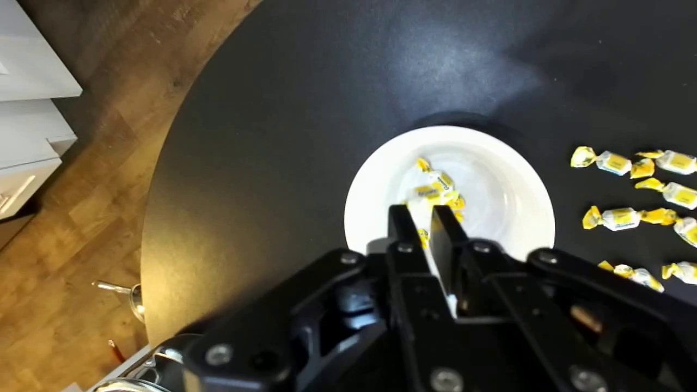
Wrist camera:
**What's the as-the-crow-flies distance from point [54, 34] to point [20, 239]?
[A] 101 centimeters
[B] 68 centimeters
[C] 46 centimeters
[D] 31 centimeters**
[A] 101 centimeters

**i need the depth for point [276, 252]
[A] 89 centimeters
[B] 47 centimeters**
[B] 47 centimeters

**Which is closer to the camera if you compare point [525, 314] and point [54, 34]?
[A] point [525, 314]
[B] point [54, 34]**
[A] point [525, 314]

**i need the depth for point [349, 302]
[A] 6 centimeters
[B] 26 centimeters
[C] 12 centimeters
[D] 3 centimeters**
[C] 12 centimeters

